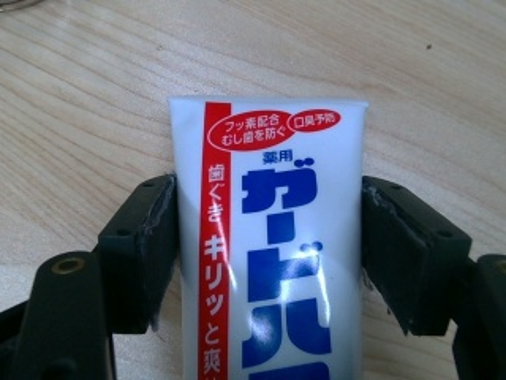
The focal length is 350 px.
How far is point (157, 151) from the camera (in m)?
0.112
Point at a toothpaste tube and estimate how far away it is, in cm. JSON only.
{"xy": [269, 151], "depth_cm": 9.3}
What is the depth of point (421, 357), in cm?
10.4
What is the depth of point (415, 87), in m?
0.120
